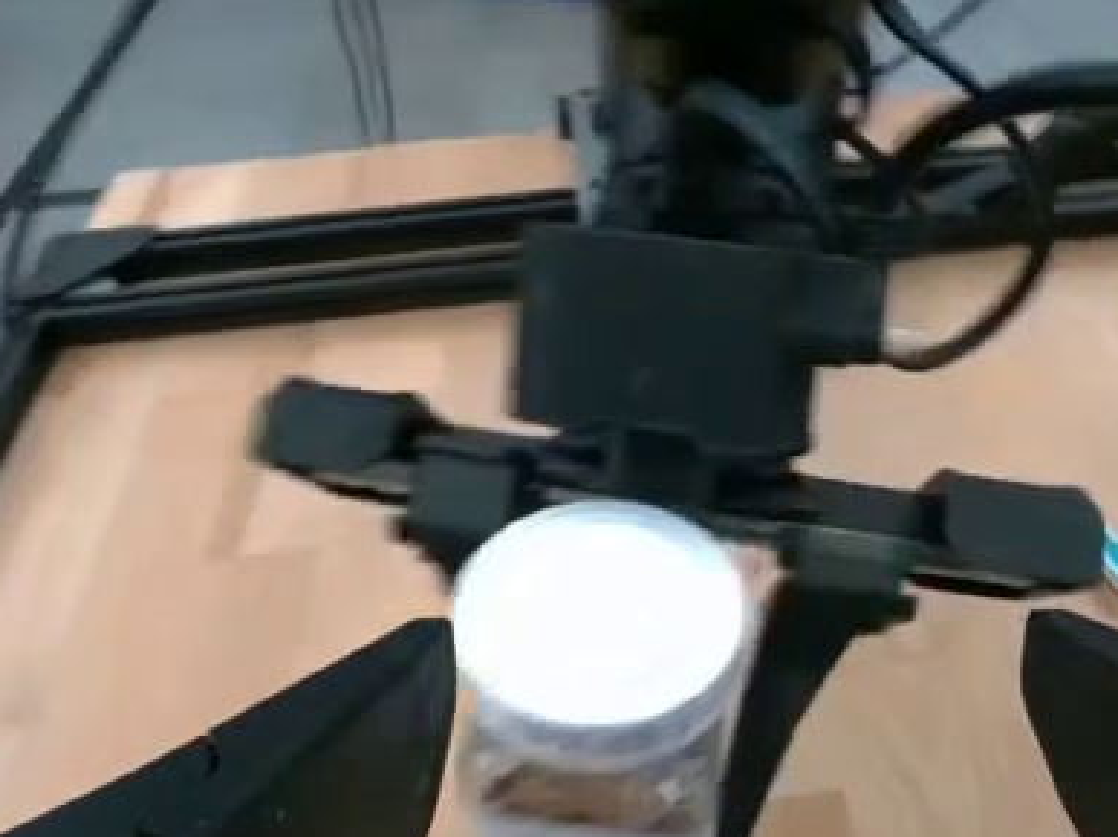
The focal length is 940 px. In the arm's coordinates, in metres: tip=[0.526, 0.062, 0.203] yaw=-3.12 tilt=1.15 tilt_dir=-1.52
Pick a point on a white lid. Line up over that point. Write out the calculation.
White lid: pixel (593, 621)
Spot straight below the gripper: below the image
Offset right in the image: about -0.019 m
Offset up in the image: about 0.017 m
Image right, in the arm's axes = (cos(yaw), sin(yaw)) = (cos(-3.12), sin(-3.12)) = (-1.000, -0.022)
Image up, in the arm's axes = (-sin(yaw), cos(yaw)) = (0.022, -1.000)
Move = offset right * image right + offset up * image up = -0.019 * (-1.000, -0.022) + 0.017 * (0.022, -1.000) = (0.019, -0.017) m
Goal = tip + move = (0.526, 0.062) + (0.019, -0.017) = (0.545, 0.045) m
Distance to move = sqrt(0.019^2 + (-0.017)^2) = 0.025 m
Lined up before moving (within 0.02 m)? 0.025 >= 0.02, so no
